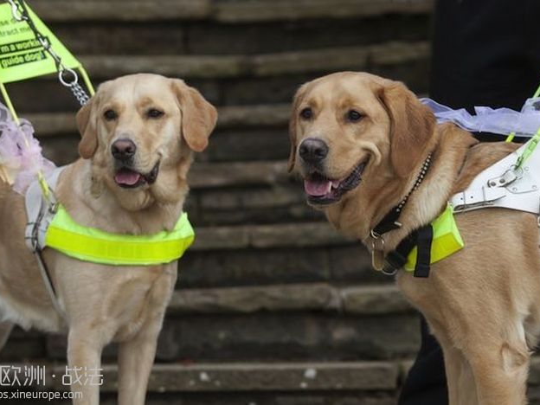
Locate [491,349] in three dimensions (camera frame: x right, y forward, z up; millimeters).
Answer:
(749, 7194, -497)

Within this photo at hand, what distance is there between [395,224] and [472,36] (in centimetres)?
157

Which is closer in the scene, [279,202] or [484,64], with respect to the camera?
[484,64]

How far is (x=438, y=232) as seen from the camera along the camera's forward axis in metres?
7.28

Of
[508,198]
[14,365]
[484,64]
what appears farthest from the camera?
[14,365]

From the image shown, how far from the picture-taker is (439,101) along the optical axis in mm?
9272

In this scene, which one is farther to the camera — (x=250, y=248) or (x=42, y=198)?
(x=250, y=248)

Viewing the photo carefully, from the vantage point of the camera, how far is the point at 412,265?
24.3ft

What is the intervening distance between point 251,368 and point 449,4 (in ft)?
8.96

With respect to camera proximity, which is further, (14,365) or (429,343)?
(14,365)

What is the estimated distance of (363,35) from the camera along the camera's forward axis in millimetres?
13569

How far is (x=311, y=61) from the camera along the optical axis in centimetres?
1288

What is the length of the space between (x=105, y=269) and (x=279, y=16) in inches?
203

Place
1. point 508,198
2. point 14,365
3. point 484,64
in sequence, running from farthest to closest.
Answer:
point 14,365
point 484,64
point 508,198

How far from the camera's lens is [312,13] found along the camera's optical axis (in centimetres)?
1327

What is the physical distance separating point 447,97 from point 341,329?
2.49 meters

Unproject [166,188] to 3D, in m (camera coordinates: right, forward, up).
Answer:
(-0.41, 8.45, 0.06)

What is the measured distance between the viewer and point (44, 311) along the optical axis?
9142 millimetres

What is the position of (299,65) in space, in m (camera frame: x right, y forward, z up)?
(0.18, 12.95, 0.84)

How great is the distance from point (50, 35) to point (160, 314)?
4.55 ft

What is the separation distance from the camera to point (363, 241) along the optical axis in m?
7.71

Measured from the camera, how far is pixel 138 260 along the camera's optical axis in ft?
27.7

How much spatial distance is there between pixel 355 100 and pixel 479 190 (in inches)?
21.0
